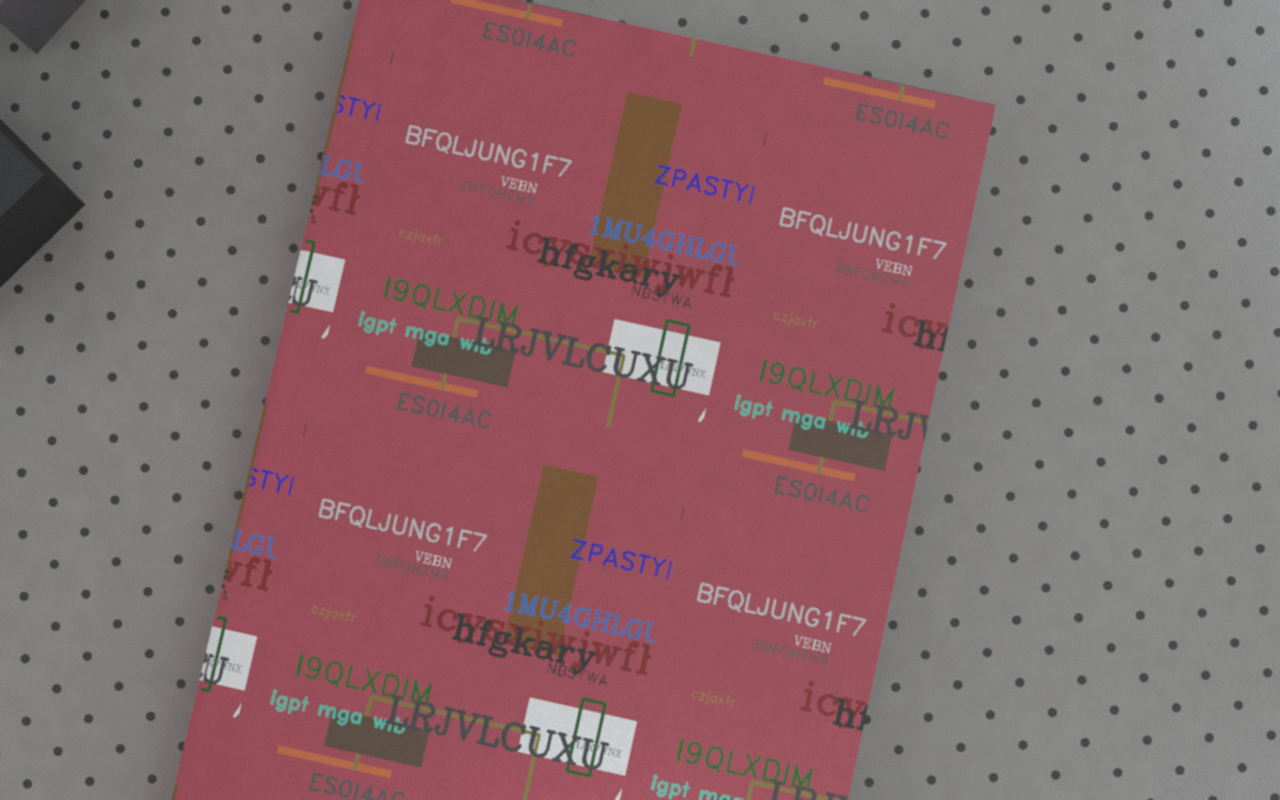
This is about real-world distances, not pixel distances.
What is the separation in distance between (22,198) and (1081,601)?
0.286 m

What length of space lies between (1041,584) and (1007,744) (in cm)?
4.2

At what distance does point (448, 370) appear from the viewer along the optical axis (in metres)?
0.600

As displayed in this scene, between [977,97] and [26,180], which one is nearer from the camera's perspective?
[26,180]

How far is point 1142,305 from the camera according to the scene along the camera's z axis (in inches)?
24.57

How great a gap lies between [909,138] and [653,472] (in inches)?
4.21

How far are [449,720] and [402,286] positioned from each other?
11.0cm

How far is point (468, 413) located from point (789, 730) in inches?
4.44

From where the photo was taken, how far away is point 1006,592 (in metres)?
0.618

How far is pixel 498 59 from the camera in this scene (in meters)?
0.607

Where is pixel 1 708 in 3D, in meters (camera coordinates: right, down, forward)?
(-0.165, 0.080, 0.615)

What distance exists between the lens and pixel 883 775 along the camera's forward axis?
2.016 ft

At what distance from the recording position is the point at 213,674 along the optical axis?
1.950ft

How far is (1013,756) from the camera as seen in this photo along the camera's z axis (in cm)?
61.5

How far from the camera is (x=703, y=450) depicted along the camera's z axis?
23.58 inches

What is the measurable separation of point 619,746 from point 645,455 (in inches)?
2.87

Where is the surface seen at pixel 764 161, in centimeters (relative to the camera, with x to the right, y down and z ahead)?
(3.2, -6.1, 60.5)

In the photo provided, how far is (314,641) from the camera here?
1.952 feet

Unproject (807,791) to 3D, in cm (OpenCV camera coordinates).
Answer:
(4.2, 9.7, 59.2)
